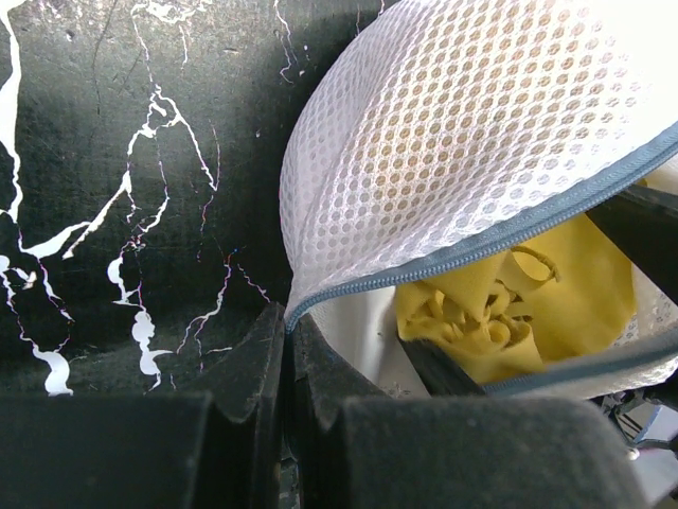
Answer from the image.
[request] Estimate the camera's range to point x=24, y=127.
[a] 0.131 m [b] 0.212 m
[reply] a
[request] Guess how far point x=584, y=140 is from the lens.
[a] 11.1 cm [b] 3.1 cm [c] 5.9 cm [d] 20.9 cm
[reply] a
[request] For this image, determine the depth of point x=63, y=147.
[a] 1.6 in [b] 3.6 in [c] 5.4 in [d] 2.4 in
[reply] c
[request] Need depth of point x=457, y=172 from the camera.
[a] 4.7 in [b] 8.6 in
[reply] a
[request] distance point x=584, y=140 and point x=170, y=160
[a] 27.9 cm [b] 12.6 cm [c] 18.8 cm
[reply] b
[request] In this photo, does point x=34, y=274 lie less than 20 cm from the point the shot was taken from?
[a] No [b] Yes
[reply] b
